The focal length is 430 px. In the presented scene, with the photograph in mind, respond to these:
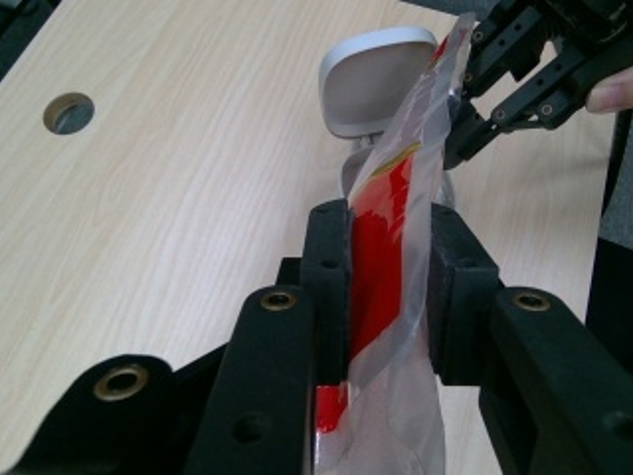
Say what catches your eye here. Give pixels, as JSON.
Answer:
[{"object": "pouch", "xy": [392, 196]}]

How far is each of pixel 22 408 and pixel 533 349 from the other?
404 millimetres

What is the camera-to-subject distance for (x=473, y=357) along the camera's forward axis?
0.085 meters

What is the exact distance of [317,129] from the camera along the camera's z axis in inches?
16.53

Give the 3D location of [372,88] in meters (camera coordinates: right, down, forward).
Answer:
(0.035, -0.092, 0.261)

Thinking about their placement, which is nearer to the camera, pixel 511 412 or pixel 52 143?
pixel 511 412

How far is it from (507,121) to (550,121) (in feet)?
0.073

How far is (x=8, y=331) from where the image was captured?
371mm

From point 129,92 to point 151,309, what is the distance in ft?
0.742

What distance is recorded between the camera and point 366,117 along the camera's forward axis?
0.289 meters

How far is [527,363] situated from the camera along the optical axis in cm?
6.2

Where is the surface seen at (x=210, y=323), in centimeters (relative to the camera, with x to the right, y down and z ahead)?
(-8.6, 7.1, 36.2)

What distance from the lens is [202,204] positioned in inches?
15.72

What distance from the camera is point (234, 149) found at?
0.417 meters

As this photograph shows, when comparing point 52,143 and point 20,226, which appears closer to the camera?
point 20,226

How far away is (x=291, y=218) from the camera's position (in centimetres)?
38.9

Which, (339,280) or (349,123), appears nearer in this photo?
(339,280)

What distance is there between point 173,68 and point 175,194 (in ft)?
0.477
